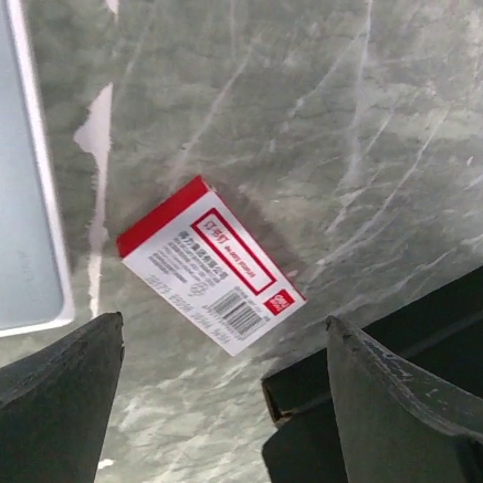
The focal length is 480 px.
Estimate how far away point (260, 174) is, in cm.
16.9
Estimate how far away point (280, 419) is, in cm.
21.4
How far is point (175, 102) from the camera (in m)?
0.14
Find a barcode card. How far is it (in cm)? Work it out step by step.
Location: (190, 249)
Edges: (172, 303), (251, 237)
Apparent size = √((251 − 172)² + (303 − 237)²) = 103 px
True size ≈ 3.7 cm
Distance from the camera = focal length × true size / apparent size = 480 × 3.7 / 103 = 17.2 cm
